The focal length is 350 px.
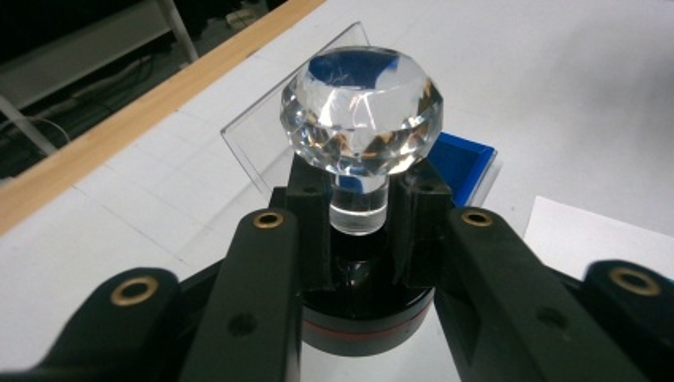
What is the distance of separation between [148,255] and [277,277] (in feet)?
0.754

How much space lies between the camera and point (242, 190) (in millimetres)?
282

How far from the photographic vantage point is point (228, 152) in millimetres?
314

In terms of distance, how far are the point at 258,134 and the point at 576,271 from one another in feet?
0.683

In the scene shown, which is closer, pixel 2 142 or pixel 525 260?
pixel 525 260

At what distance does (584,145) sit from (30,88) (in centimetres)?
170.3

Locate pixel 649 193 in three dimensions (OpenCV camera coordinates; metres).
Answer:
(0.216, 0.001, 0.237)

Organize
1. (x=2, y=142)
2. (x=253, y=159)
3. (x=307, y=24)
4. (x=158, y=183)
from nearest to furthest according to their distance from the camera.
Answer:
(x=253, y=159), (x=158, y=183), (x=307, y=24), (x=2, y=142)

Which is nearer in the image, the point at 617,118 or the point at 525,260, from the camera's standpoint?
the point at 525,260

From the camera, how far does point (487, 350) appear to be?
61 millimetres

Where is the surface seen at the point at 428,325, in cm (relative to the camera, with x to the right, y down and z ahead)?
(5.2, 7.7, 19.7)

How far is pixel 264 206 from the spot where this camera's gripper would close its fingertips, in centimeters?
17.4

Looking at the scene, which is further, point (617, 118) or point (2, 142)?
point (2, 142)

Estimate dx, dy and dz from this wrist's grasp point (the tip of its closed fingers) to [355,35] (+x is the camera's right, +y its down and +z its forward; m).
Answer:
(0.008, -0.108, 0.141)

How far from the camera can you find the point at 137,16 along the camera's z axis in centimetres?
148.4

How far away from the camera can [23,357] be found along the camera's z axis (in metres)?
0.211

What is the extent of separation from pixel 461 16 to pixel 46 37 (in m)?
1.514

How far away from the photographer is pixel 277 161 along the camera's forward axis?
0.214 meters

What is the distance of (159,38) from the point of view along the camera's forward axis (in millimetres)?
1607

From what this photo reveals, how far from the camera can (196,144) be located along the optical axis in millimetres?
327

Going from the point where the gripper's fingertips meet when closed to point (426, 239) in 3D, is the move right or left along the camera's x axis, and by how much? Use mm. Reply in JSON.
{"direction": "right", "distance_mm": 19}

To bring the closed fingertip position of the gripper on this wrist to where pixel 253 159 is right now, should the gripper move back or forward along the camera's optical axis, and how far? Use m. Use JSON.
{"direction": "forward", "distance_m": 0.094}

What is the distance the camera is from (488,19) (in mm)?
420

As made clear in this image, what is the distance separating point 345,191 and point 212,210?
20.0cm

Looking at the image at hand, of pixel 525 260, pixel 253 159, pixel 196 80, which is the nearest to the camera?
pixel 525 260

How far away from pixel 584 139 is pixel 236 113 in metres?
0.314

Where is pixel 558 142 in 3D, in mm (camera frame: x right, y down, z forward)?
(179, -40, 277)
